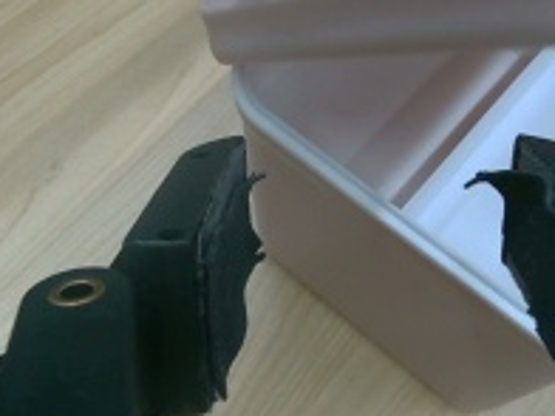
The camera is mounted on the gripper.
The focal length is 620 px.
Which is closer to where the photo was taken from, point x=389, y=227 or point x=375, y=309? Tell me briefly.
Should be point x=389, y=227.
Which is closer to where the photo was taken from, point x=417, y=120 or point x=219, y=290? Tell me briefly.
Should be point x=219, y=290.
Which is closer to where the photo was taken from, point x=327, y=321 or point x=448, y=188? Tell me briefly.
Should be point x=448, y=188.
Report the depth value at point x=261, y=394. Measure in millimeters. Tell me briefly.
Depth: 284 millimeters.
